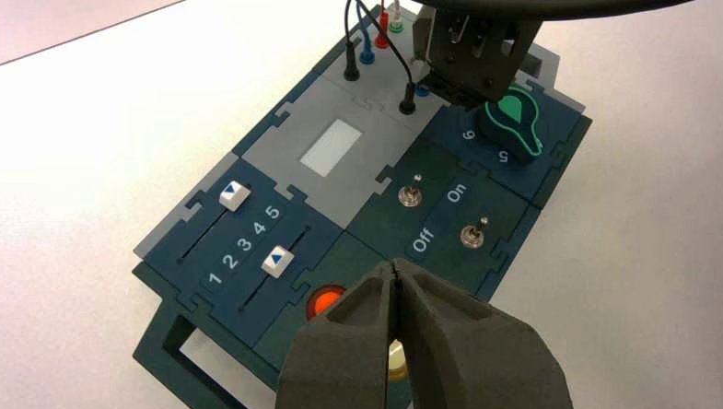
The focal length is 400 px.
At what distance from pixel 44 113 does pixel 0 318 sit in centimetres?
21.0

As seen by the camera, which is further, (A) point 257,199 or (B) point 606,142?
(B) point 606,142

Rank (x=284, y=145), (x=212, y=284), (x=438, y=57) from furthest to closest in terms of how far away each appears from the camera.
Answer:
(x=284, y=145) → (x=212, y=284) → (x=438, y=57)

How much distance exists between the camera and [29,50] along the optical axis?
45.2 cm

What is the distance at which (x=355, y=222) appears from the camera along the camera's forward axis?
28.8 cm

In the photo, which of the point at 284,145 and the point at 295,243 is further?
the point at 284,145

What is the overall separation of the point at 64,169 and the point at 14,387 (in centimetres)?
19.8

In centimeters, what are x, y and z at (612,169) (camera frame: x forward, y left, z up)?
(40.6, -26.0, 3.7)

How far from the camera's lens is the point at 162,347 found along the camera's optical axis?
253 millimetres

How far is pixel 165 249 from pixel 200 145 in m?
0.163

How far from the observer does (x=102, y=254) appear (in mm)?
362

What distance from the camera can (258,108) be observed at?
1.399ft

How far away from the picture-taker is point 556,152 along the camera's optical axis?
0.313 meters

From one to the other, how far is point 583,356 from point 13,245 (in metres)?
0.518

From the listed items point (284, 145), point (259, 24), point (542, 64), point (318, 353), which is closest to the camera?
point (318, 353)

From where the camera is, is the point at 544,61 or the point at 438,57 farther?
the point at 544,61

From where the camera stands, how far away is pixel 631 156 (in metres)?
0.412

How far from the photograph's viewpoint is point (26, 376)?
323 mm

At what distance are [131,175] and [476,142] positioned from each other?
1.076ft

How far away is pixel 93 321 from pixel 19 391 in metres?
0.070

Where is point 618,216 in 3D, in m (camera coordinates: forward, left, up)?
(0.386, -0.253, -0.011)

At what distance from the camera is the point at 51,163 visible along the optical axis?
39.7 centimetres

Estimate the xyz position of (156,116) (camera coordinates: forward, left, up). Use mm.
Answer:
(420, 216, 93)
